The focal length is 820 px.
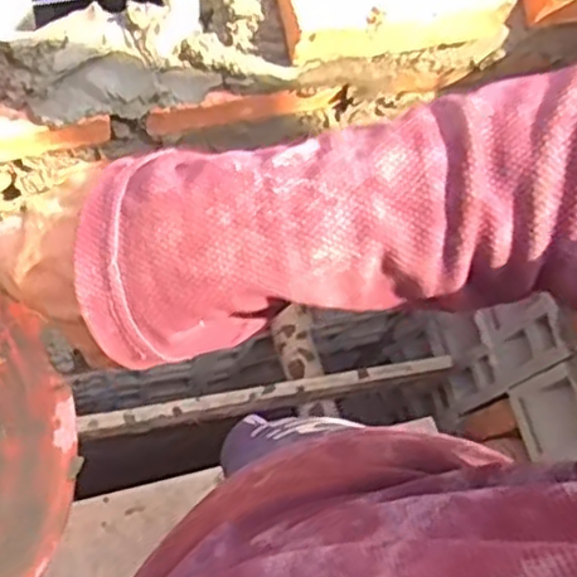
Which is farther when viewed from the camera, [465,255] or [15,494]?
[15,494]

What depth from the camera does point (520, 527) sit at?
0.275 metres

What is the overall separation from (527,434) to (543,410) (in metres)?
0.066

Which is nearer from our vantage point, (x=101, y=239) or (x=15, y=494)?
(x=101, y=239)

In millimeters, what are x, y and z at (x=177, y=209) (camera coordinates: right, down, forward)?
(-41, -28, 301)

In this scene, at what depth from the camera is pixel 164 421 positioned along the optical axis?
137.5 cm

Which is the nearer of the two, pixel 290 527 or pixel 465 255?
pixel 465 255

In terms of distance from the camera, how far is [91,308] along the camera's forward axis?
0.309m

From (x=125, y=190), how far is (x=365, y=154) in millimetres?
91

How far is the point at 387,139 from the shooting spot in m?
0.303

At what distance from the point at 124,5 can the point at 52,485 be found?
463 mm

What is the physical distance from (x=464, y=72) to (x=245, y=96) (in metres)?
0.212

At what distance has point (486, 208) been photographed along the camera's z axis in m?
0.291

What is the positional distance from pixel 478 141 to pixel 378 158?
33 mm

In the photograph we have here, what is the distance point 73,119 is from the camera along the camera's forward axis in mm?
732

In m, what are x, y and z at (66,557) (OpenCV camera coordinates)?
(-0.347, 0.422, 1.216)

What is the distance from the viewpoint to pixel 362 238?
11.54 inches

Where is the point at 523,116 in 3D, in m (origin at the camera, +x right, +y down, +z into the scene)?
(0.076, -0.056, 0.298)

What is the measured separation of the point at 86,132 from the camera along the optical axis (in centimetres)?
75.2

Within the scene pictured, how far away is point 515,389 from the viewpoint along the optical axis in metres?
1.343

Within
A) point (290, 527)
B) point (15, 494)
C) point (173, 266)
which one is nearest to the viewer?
point (173, 266)

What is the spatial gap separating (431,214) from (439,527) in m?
0.110

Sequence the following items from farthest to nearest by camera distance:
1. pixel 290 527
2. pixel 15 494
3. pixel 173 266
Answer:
pixel 15 494 → pixel 290 527 → pixel 173 266
